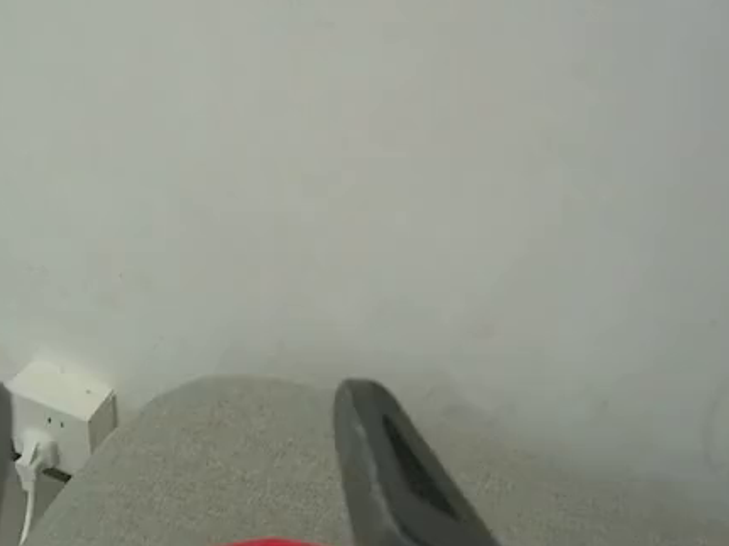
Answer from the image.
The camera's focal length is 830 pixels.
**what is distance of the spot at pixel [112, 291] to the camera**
25.8 inches.

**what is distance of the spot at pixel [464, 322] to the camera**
22.3 inches.

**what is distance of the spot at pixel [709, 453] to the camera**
22.3 inches.

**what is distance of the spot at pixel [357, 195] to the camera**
21.0 inches.

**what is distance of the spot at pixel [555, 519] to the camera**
17.0 inches.

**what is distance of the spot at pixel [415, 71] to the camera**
18.7 inches.

